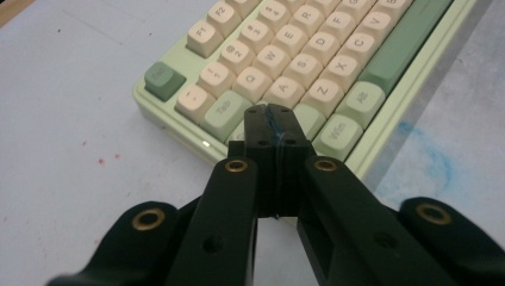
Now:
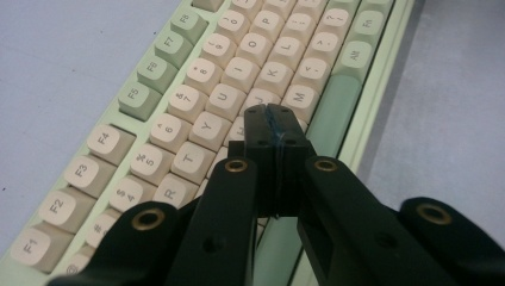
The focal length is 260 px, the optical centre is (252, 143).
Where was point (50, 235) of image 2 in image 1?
[215, 28]
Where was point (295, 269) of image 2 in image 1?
[404, 73]
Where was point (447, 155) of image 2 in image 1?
out of view
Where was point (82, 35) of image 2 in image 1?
out of view
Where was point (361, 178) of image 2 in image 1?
[458, 43]
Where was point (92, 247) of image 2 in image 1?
[245, 39]
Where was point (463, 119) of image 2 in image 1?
out of view
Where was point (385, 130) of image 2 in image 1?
[487, 12]
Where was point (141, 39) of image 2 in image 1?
out of view
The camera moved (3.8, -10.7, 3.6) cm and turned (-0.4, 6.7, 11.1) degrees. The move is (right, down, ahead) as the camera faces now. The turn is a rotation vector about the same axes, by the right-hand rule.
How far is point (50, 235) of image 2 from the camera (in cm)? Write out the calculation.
Same point in image 1: (215, 28)
Lens distortion: small
Corrected for the turn = (215, 28) rotated by (0.4, -6.7, -11.1) degrees = (161, 35)
Parallax in y = 35 - 235 = -200 px
Pixels from centre = 35 - 143 = -108 px
Depth = (focal length · move down - pixels from centre · move ahead) / parallax = (260 · (-10.7) - (-108) · 3.6) / (-200) = (-2782 - (-388.8)) / (-200) = -2393.2 / (-200) = 12.0 cm
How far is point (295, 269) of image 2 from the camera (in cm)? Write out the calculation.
Same point in image 1: (404, 73)
Lens distortion: small
Corrected for the turn = (404, 73) rotated by (0.4, -6.7, -11.1) degrees = (351, 51)
Parallax in y = 51 - 269 = -218 px
Pixels from centre = 51 - 143 = -92 px
Depth = (focal length · move down - pixels from centre · move ahead) / parallax = (260 · (-10.7) - (-92) · 3.6) / (-218) = (-2782 - (-331.2)) / (-218) = -2450.8 / (-218) = 11.2 cm
